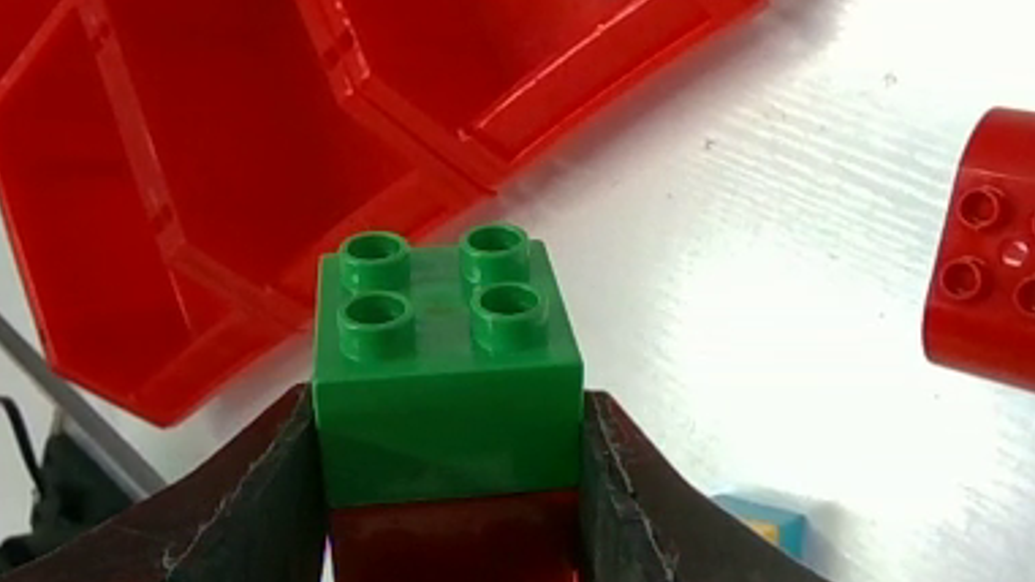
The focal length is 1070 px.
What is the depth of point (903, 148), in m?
0.32
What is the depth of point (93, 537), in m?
0.09
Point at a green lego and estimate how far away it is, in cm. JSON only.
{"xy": [449, 368], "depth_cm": 12.4}
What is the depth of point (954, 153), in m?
0.31
